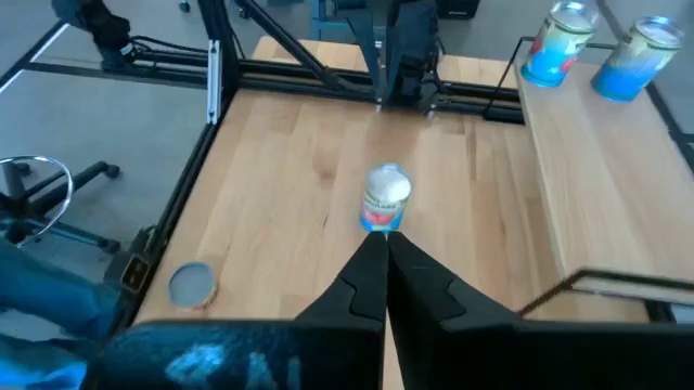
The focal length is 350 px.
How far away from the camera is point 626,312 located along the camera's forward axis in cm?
50.1

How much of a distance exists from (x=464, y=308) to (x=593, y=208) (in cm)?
45.7

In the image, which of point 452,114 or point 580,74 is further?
point 452,114

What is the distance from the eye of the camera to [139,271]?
1.574ft

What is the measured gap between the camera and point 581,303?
0.506 metres

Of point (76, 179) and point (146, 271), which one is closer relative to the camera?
point (146, 271)

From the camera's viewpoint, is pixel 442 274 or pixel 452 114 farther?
pixel 452 114

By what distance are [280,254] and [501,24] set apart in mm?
2518

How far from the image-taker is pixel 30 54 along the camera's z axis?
205.8 centimetres

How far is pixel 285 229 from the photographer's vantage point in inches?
22.00

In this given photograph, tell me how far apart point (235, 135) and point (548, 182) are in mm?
526

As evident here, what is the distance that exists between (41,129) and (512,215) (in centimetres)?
214.8

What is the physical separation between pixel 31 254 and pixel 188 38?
142.8 cm

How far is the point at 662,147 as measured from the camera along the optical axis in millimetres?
482

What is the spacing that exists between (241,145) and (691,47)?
297.5 centimetres

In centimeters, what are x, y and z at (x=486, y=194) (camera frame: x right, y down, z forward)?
(24.6, 0.3, 61.0)

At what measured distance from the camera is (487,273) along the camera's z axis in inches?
20.79

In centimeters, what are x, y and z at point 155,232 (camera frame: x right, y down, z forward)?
(-29.4, 6.1, 53.8)

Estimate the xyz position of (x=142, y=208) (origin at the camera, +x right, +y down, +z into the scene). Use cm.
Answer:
(-86.3, 6.6, 147.7)

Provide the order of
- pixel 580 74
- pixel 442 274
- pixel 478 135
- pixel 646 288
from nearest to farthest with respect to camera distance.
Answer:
pixel 442 274, pixel 646 288, pixel 580 74, pixel 478 135

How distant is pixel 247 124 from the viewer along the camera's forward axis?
0.684 metres

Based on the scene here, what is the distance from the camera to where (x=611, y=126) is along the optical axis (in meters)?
0.503

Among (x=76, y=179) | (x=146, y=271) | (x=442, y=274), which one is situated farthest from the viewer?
(x=76, y=179)
